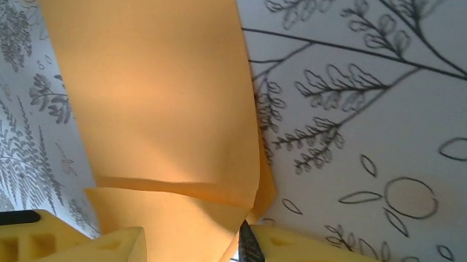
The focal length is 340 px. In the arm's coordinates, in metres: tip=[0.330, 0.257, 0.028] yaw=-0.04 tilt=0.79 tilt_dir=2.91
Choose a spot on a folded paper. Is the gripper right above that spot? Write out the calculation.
Folded paper: at (145, 60)
Spot straight below the gripper: (226, 219)
Gap right in the image ≈ -0.034 m
Gap up in the image ≈ 0.046 m
Image right, in the arm's axes = (cos(yaw), sin(yaw)) = (cos(-0.04), sin(-0.04)) = (0.999, -0.040)
Image up, in the arm's axes = (-sin(yaw), cos(yaw)) = (0.040, 0.999)
Move = gap right × image right + gap up × image up = -0.034 × (0.999, -0.040) + 0.046 × (0.040, 0.999) = (-0.032, 0.047) m
New position = tip + move = (0.330, 0.257) + (-0.032, 0.047) = (0.298, 0.304) m
Distance to move = √((-0.032)² + 0.047²) = 0.057 m
Lined up (within 0.02 m)? 0.057 ≥ 0.02, so no
